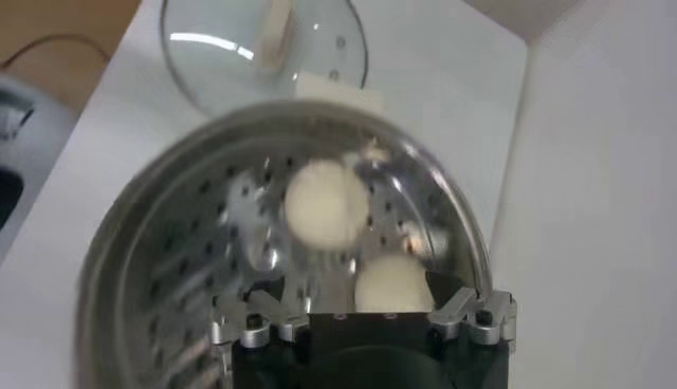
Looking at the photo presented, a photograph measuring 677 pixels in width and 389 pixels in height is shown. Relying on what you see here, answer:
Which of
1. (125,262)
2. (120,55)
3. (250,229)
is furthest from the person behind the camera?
(120,55)

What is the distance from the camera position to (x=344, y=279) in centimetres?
32.5

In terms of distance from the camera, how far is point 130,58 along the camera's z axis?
435 mm

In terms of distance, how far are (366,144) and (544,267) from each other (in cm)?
34.8

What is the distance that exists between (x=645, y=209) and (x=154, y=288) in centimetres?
51.1

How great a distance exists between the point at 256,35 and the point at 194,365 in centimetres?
42.1

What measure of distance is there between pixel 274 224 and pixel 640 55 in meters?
0.53

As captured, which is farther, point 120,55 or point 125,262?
point 120,55

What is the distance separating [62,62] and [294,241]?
1203mm

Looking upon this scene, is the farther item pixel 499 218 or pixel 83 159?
pixel 499 218

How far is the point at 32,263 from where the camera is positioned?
373 mm

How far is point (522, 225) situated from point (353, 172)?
35.6cm

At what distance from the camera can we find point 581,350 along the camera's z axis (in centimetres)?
40.1

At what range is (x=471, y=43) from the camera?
608 mm

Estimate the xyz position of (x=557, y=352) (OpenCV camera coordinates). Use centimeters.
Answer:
(26.6, 18.6, 42.3)

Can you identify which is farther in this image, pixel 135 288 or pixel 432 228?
pixel 432 228

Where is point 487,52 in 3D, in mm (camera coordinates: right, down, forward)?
(260, -265, 616)

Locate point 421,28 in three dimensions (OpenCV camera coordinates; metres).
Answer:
(0.134, -0.289, 0.579)

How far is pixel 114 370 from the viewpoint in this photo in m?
0.24

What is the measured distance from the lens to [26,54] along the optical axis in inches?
41.07

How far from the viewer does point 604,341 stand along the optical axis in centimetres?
38.3

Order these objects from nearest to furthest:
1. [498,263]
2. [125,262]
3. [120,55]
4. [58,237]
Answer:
[125,262], [58,237], [120,55], [498,263]

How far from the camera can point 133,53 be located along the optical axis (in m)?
0.44
